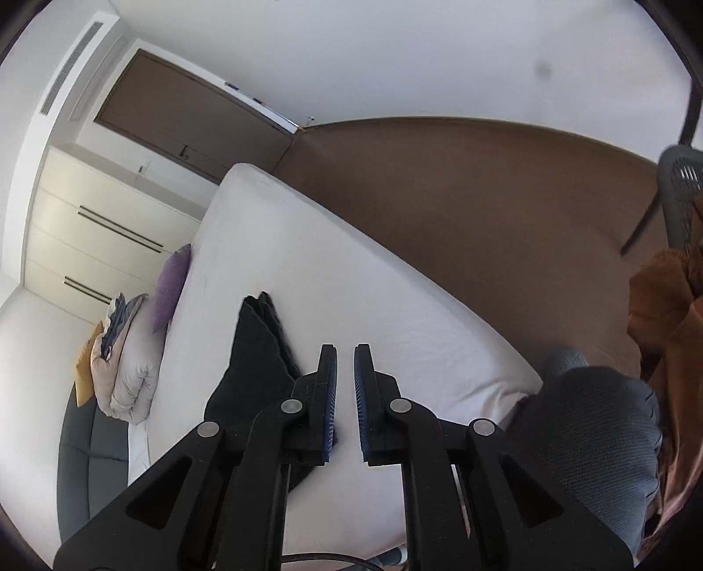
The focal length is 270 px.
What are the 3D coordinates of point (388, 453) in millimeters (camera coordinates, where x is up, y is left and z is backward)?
(-50, -12, -66)

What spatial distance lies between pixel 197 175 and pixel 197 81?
1.19m

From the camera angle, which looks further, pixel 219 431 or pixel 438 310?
pixel 438 310

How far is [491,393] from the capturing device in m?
0.13

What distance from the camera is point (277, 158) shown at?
3085 mm

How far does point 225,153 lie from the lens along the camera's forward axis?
275.1 cm

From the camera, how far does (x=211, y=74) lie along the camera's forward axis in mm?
2118

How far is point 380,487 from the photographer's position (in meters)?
0.14

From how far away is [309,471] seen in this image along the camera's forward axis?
0.19 m

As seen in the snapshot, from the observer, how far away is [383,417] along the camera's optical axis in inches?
3.08

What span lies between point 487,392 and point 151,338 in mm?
1578

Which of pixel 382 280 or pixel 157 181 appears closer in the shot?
pixel 382 280

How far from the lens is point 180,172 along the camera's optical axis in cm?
255.7

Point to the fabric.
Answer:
(255, 351)

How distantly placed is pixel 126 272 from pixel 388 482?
3.14 meters

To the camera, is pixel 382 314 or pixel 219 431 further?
pixel 382 314

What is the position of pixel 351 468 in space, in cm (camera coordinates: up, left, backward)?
(-13.8, -0.4, -16.3)

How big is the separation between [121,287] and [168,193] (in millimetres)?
1160
